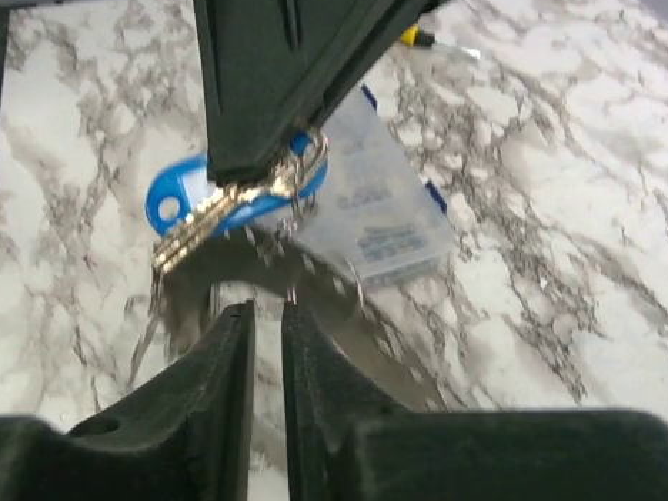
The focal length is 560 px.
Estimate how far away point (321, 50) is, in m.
0.14
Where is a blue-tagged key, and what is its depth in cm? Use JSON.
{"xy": [180, 187], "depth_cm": 14.3}
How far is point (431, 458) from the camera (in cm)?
3.1
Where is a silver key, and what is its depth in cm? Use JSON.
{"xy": [294, 170], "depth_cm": 14.0}
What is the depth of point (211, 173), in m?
0.14
